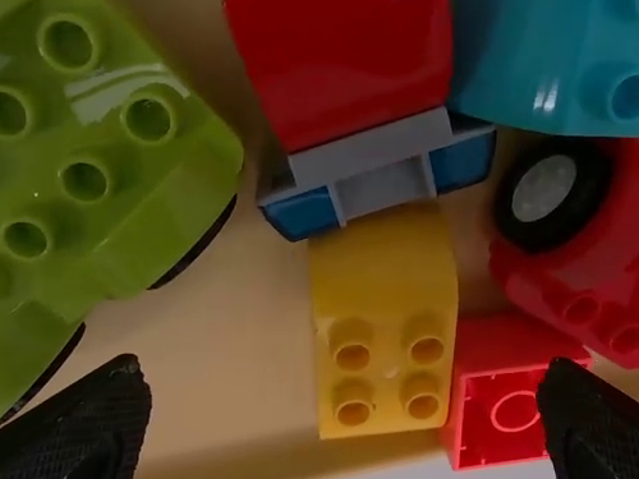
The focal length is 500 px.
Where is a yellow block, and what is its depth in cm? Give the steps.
Position in the image: (384, 319)
Edges: (314, 325), (456, 316)
Size in pixels = sqrt((456 - 314)^2 + (325 - 316)^2) = 142 px
Real size: about 3.1 cm
Depth = focal length * real size / size in pixels = 500 * 3.1 / 142 = 10.9 cm
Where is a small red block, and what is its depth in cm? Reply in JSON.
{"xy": [501, 397], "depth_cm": 11.9}
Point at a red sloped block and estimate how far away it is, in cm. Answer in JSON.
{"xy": [346, 40], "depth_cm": 7.8}
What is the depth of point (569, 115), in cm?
8.3
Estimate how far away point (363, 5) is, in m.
0.076
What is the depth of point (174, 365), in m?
0.130
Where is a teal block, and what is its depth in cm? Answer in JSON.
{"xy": [570, 27], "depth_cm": 7.9}
